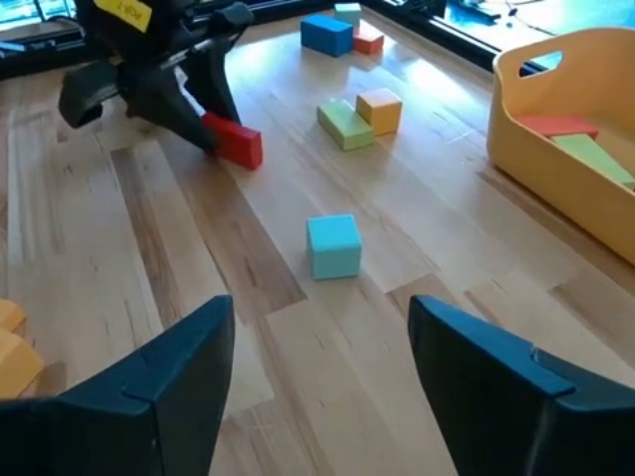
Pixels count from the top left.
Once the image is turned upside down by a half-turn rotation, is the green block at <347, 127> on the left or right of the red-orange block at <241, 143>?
left
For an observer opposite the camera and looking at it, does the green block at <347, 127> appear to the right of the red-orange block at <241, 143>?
no
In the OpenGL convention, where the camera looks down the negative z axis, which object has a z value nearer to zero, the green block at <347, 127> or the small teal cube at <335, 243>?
the small teal cube
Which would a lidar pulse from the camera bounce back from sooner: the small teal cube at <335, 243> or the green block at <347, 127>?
the small teal cube
